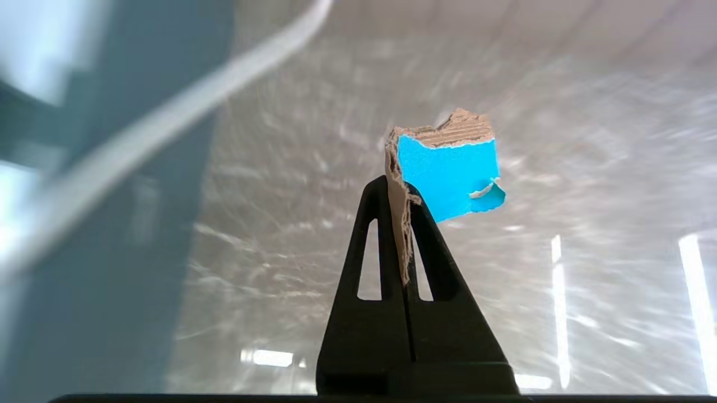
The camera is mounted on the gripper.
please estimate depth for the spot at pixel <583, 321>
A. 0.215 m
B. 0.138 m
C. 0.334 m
C
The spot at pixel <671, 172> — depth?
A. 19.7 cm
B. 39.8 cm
B
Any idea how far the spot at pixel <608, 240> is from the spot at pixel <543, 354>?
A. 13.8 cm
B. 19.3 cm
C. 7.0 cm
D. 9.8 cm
A
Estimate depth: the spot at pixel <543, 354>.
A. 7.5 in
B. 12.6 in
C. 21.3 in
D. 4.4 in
B
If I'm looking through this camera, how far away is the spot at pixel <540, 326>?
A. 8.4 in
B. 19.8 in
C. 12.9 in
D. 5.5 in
C
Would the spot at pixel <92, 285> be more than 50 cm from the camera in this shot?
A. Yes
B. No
B
